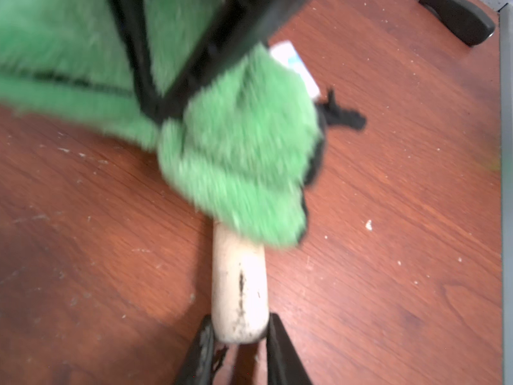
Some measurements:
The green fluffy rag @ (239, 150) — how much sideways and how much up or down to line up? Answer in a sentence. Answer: To face the green fluffy rag @ (239, 150) head-on, the hand should translate 0.1 cm to the left and 6.8 cm up.
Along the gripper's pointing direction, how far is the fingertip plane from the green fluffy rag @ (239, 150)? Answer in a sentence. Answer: Ignoring sideways offset, the green fluffy rag @ (239, 150) is ahead of the fingertips along the gripper's axis by 1.2 cm.
